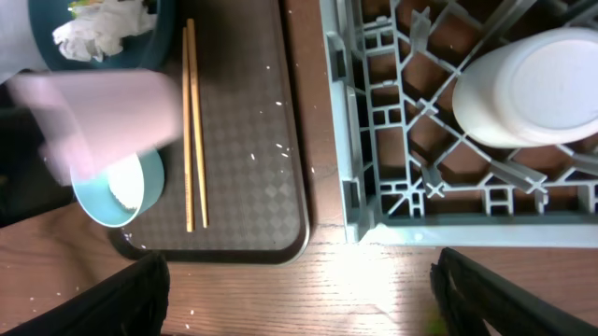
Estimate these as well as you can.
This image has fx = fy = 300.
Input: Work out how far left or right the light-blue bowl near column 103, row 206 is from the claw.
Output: Left by 25.1 centimetres
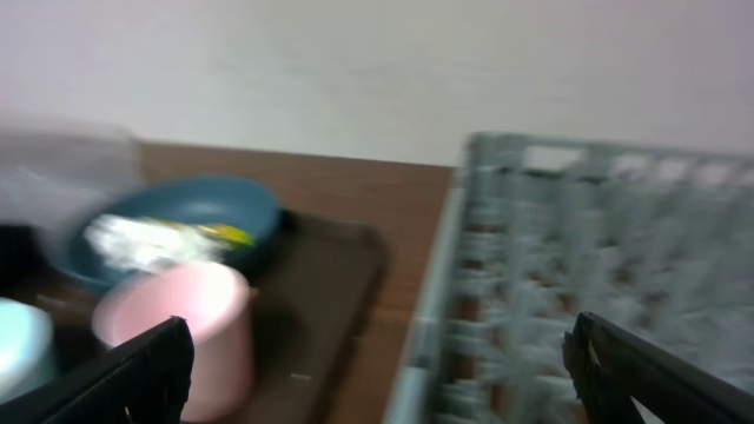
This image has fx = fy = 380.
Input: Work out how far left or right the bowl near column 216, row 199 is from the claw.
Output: Left by 19.3 centimetres
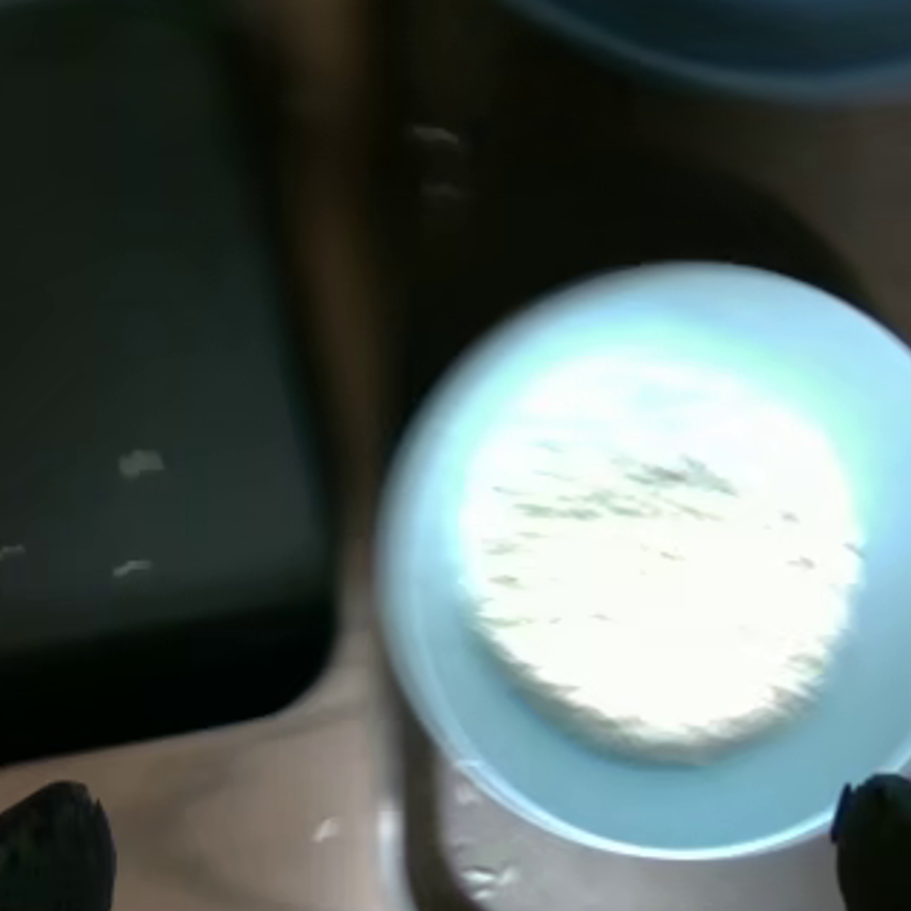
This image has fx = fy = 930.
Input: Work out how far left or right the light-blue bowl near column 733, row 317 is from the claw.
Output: Right by 5.6 centimetres
